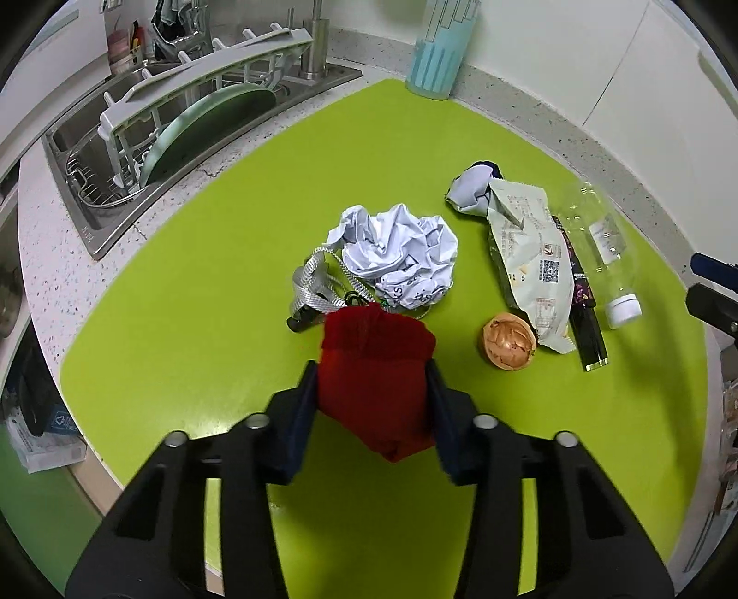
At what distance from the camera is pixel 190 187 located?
0.18 m

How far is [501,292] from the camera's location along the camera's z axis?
17.5cm

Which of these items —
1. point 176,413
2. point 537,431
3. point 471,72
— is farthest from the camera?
point 471,72

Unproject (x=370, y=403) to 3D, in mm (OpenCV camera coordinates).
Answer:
(1, 36, 92)

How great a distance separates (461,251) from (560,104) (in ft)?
1.01

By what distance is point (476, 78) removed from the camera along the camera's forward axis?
0.28m

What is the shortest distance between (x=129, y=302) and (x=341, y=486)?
16.6 cm

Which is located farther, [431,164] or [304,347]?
[431,164]

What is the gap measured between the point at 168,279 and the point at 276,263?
7.3 centimetres

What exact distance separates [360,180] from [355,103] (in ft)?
0.47

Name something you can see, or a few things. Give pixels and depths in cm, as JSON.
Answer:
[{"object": "crumpled paper ball", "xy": [396, 256], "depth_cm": 12.6}, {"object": "red cloth pouch", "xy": [376, 368], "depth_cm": 9.5}, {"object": "torn white wrapper", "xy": [530, 262], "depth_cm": 15.0}, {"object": "green mat", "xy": [184, 276], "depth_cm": 14.8}, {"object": "dark slim packet", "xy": [586, 317], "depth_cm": 16.1}]

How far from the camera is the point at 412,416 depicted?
9.4 centimetres

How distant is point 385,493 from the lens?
11.5 centimetres

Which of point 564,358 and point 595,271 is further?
point 595,271

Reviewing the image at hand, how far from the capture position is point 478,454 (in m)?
0.07

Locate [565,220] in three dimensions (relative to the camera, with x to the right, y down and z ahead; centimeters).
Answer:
(18.2, -7.2, 20.9)

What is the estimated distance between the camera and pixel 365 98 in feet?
0.89

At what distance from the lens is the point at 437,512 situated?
112mm
